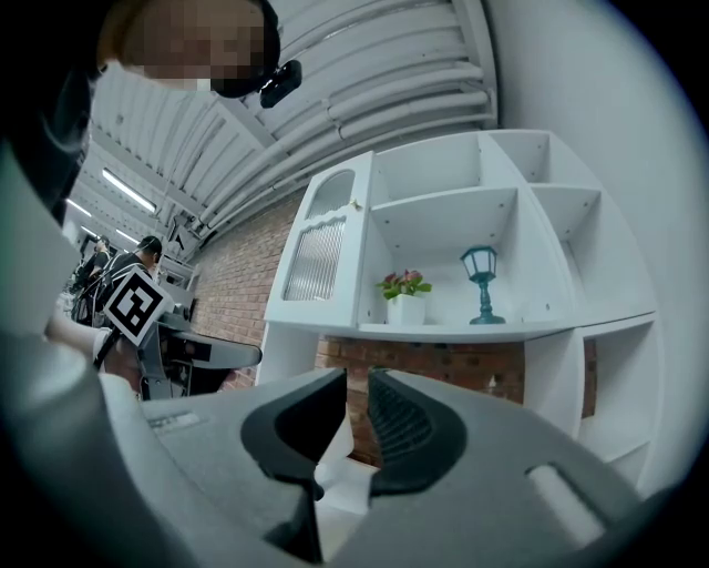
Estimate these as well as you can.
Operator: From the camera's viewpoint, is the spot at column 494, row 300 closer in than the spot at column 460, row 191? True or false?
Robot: False
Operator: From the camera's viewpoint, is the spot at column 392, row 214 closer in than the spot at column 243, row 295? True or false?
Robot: True
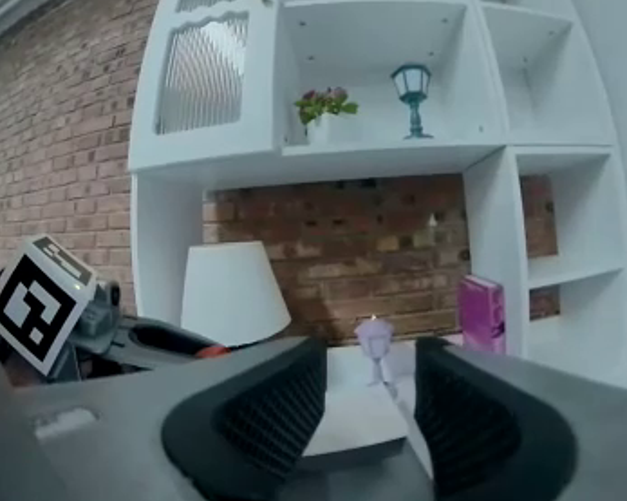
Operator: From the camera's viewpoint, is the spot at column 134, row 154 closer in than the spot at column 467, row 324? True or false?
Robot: True
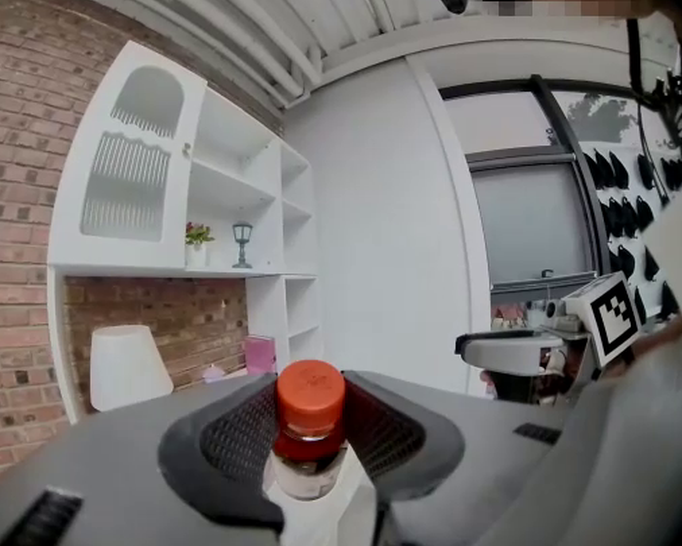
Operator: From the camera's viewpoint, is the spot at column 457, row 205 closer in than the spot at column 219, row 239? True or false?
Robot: False
